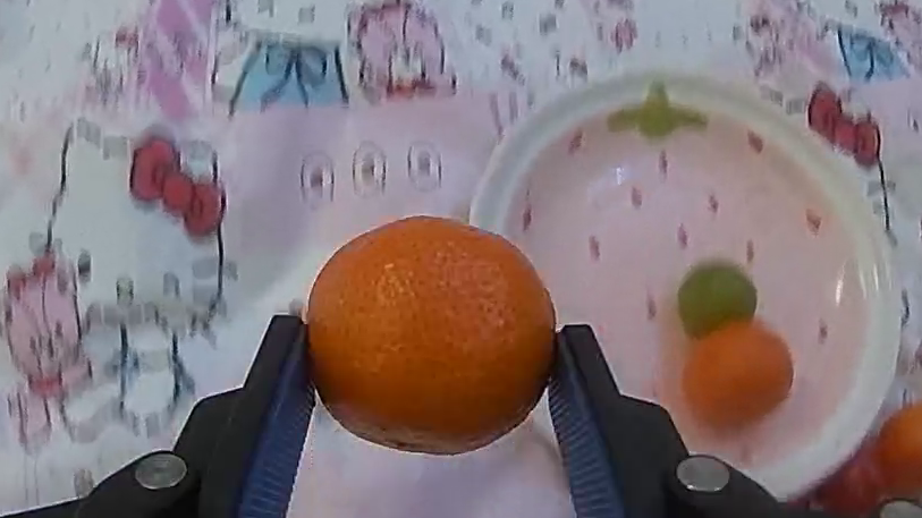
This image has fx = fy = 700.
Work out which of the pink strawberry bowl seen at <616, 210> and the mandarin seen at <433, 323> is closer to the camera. the mandarin
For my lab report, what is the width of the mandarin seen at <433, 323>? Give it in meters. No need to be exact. around 0.04 m
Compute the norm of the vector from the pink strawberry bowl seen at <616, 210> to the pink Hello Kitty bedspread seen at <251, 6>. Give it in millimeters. around 200 mm
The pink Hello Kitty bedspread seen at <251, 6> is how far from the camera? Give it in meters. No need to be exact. around 0.33 m
